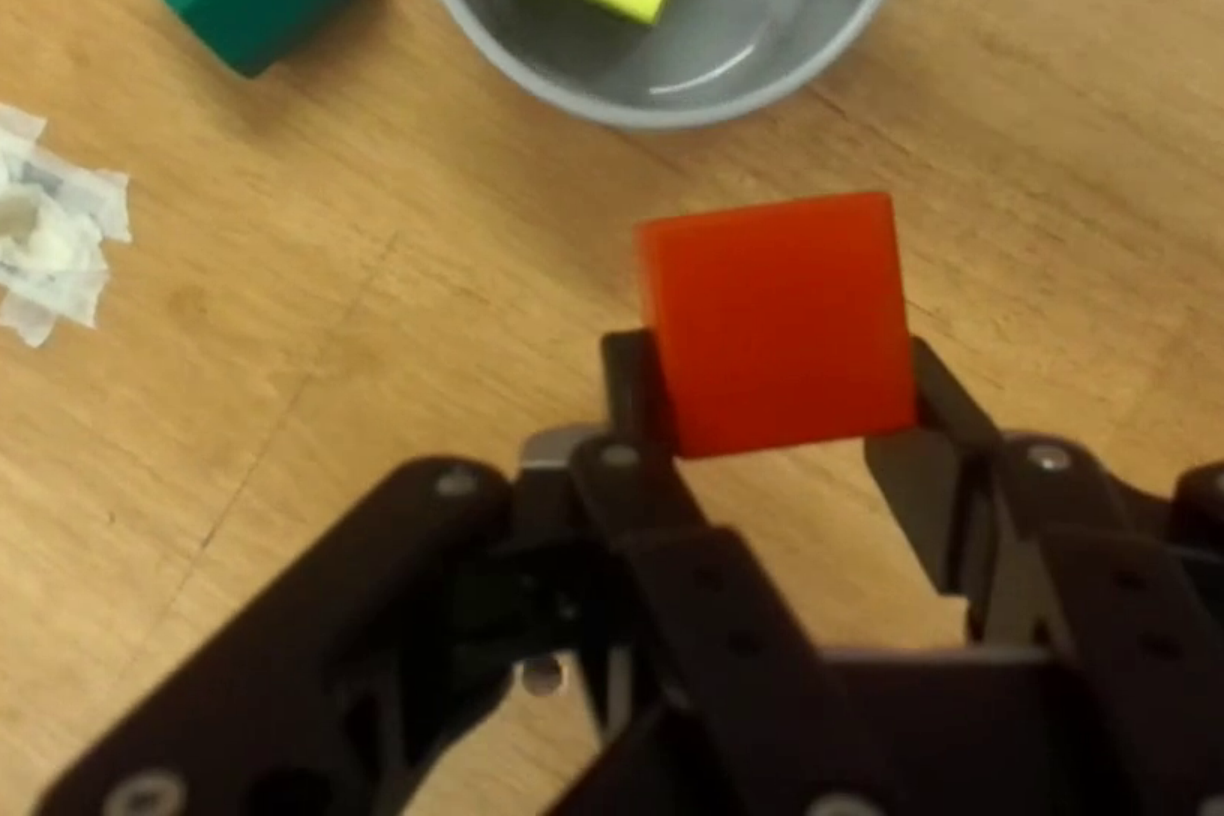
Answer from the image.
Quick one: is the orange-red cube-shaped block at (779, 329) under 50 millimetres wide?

yep

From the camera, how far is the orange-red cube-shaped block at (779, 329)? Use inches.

5.6 inches

